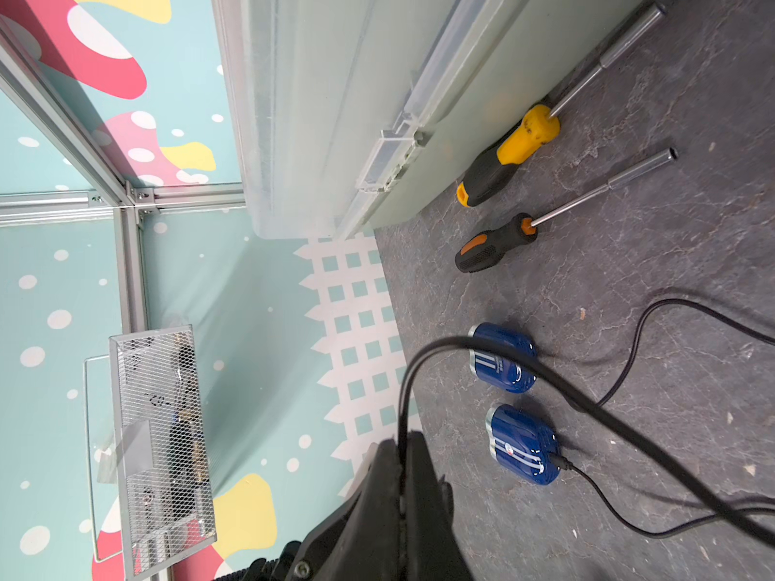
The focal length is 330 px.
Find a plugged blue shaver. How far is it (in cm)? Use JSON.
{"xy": [521, 438], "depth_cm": 28.9}
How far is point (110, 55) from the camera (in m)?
0.361
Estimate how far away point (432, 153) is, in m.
0.264
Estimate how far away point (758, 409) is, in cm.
16.5
